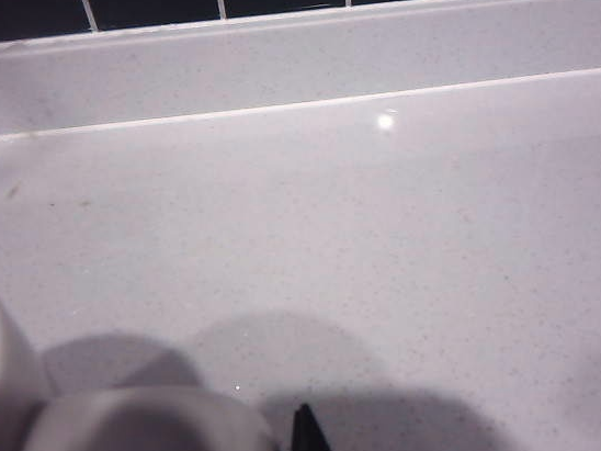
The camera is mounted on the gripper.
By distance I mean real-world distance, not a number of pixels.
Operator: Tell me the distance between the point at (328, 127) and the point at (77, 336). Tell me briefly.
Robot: Roughly 0.186 metres in a straight line.
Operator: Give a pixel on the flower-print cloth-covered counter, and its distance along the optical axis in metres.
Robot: I can't find the flower-print cloth-covered counter in this picture.
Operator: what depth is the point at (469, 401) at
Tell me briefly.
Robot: Roughly 0.162 metres from the viewpoint.
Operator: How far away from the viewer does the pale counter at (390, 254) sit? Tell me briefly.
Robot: 0.219 metres, roughly.
